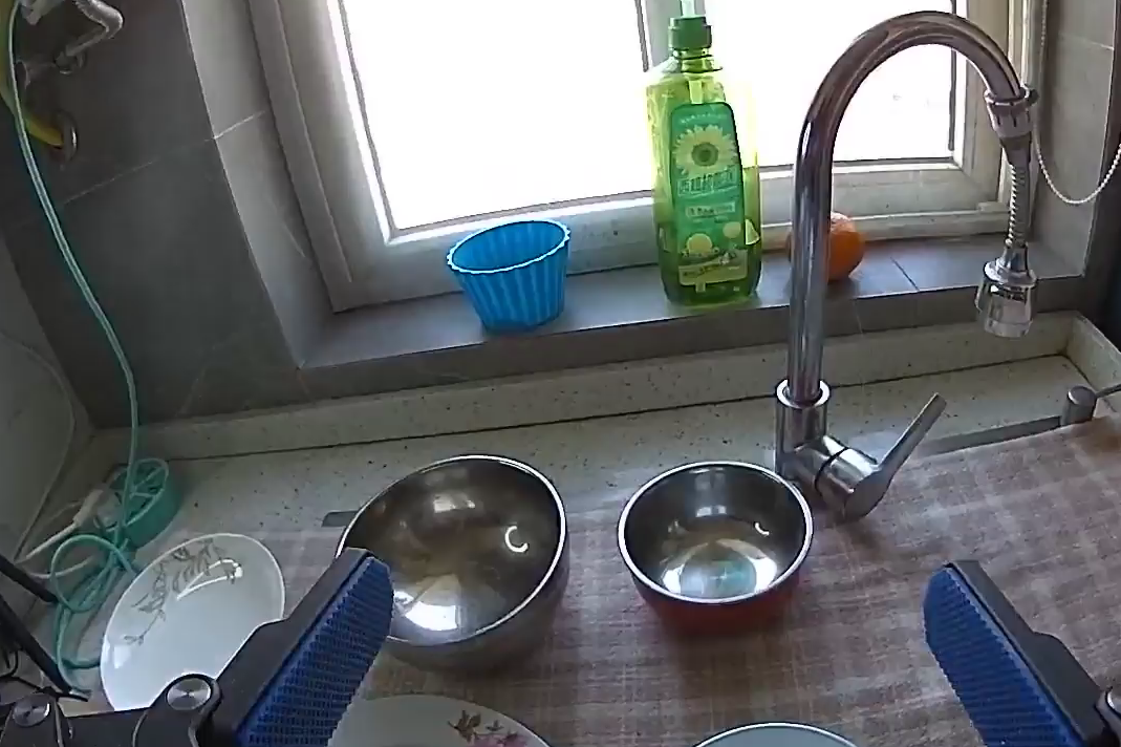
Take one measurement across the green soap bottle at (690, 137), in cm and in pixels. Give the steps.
True size ~ 7.4 cm
Edge pixels: (649, 141), (742, 134)
Size in the image = sqrt((742 - 649)**2 + (141 - 134)**2) = 93 px
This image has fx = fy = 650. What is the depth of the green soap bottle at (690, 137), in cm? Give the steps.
Distance = focal length * true size / size in the image = 650 * 7.4 / 93 = 51.7 cm
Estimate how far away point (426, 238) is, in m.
0.621
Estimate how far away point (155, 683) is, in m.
0.325
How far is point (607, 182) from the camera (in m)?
0.635
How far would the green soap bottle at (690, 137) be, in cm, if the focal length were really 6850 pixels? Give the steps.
Distance = focal length * true size / size in the image = 6850 * 7.4 / 93 = 545.1 cm
